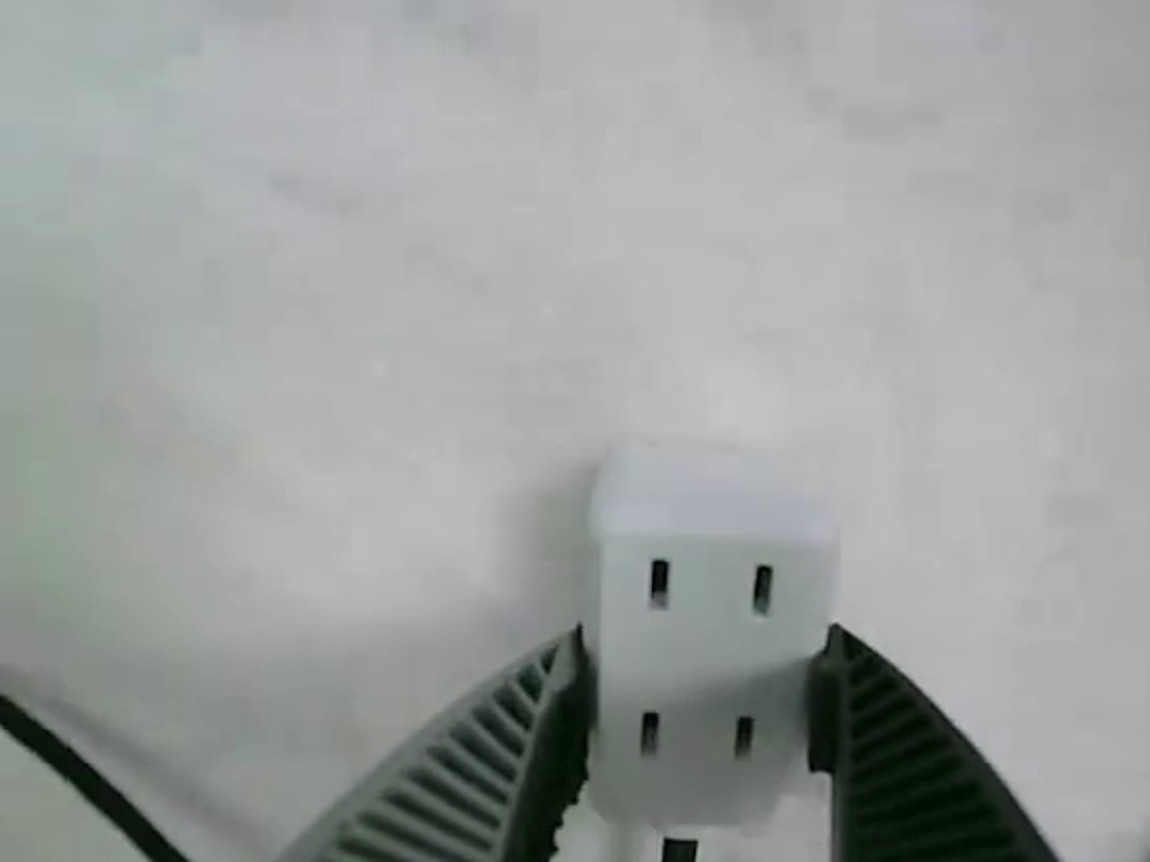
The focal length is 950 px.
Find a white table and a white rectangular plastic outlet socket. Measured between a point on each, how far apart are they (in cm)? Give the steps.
White table: pixel (989, 242), depth ≈ 11.1 cm
White rectangular plastic outlet socket: pixel (709, 541), depth ≈ 11.1 cm
Offset across the image ≈ 4.7 cm
Depth offset = 11.1 - 11.1 = 0.0 cm
Straight-line distance = √(offset across the image² + depth offset²) = √(4.7² + 0.0²) = 4.7 cm
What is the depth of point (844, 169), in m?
0.10
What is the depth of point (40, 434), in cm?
10.8
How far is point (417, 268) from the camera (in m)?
0.10
